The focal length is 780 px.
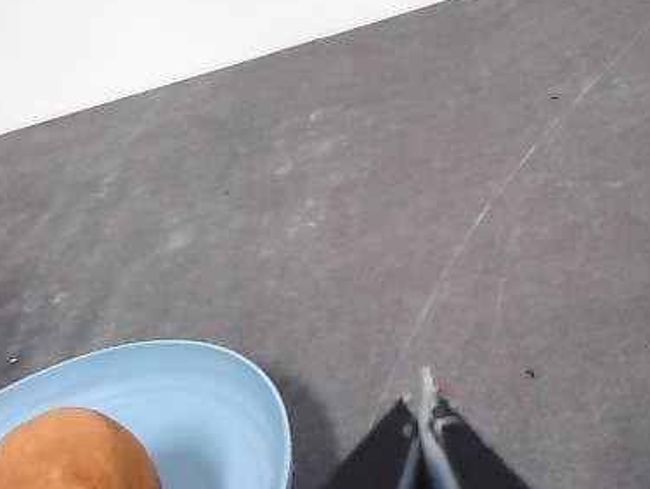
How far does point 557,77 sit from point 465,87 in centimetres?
6.7

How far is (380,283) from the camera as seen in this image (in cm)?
38.5

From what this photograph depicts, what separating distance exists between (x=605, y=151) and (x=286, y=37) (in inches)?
17.41

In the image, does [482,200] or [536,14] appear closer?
[482,200]

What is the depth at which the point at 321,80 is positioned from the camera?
0.67m

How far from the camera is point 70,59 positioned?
0.81m

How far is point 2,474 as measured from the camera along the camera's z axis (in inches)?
10.37

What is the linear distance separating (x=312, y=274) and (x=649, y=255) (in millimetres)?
170

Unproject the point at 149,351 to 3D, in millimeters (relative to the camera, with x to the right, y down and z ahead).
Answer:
(-77, 48, 362)

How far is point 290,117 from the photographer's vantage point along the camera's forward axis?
618mm

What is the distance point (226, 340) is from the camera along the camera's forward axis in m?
0.39

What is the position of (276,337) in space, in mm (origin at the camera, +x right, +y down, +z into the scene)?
(-23, 44, 378)

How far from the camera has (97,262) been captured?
20.13 inches

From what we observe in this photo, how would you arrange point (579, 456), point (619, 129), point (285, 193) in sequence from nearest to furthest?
1. point (579, 456)
2. point (619, 129)
3. point (285, 193)

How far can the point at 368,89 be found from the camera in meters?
0.61

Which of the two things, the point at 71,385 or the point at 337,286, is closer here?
the point at 71,385

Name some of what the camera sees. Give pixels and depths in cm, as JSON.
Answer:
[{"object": "plate", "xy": [227, 432], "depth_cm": 32.5}]

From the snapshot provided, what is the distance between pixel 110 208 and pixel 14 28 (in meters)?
0.32
